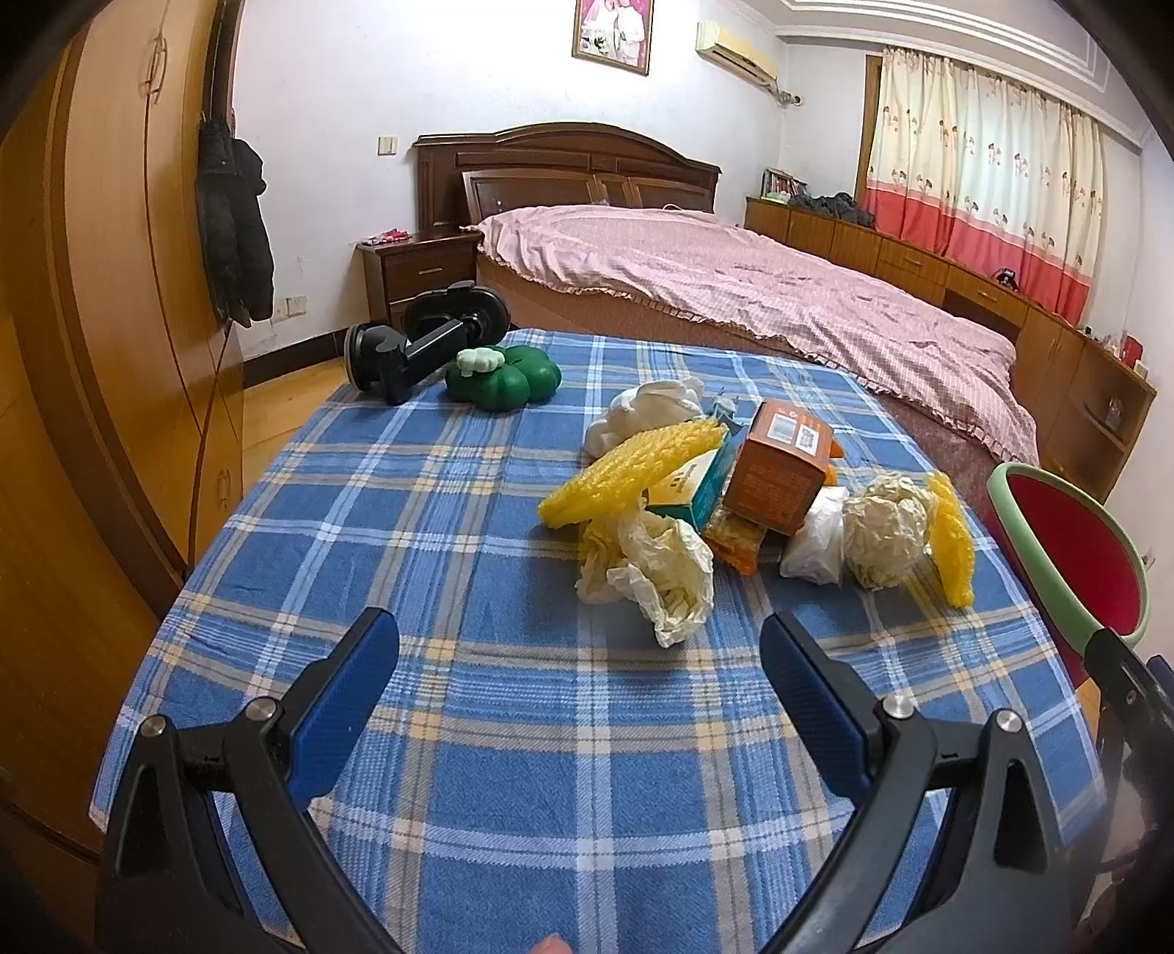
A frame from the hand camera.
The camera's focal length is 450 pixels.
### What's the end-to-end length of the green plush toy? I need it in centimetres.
9.5

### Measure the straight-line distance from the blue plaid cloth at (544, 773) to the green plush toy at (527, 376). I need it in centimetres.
28.9

